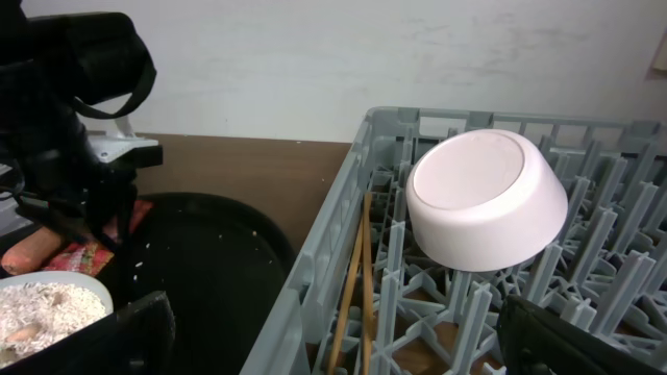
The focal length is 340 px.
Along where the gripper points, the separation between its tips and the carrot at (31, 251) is 20.7 centimeters.
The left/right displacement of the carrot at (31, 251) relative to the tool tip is 30.4 centimeters to the left.
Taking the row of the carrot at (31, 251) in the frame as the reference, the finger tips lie below it.
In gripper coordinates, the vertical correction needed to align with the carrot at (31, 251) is 13.0 centimeters down.
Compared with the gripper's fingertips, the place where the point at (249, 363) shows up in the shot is lower.
